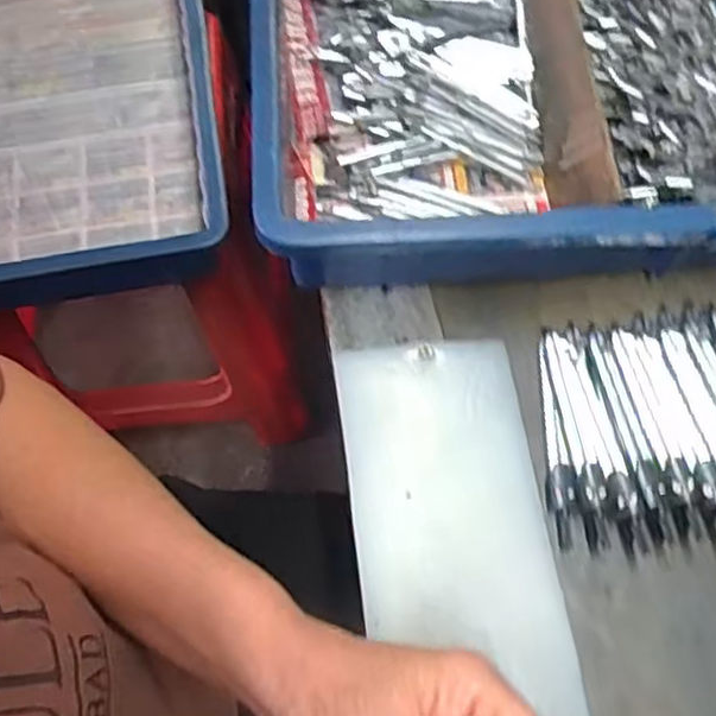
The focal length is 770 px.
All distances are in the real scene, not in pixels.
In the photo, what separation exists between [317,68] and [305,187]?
0.10 m

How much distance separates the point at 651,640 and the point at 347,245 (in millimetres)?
234

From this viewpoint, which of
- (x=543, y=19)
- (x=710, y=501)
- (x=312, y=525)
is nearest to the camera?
(x=710, y=501)

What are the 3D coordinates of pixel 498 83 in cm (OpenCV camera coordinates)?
(8.4, -16.7, 47.9)

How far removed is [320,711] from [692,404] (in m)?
0.25

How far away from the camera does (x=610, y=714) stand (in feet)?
1.18

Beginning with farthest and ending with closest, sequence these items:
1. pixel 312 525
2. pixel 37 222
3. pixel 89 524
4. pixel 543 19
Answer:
pixel 37 222 > pixel 312 525 > pixel 543 19 > pixel 89 524

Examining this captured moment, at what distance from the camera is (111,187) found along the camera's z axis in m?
0.65

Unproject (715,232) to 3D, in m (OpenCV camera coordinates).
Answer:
(0.167, -0.059, 0.378)

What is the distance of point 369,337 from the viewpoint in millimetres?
430

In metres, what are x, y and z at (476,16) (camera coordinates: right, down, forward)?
(0.073, -0.213, 0.487)

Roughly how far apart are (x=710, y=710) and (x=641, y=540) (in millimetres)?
79

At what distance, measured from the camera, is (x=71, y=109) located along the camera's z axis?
0.68 metres

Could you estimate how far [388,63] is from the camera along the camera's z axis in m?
0.48

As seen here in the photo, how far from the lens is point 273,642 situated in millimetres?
277

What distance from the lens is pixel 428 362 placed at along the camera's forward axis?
0.42 meters

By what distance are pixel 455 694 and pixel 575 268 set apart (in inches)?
9.78

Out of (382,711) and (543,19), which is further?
(543,19)

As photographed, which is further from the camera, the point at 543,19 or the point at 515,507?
the point at 543,19

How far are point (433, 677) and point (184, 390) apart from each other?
691mm

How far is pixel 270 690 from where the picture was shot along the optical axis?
269mm

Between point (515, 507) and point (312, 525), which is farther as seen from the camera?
point (312, 525)

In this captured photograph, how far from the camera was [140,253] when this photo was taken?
0.56 metres
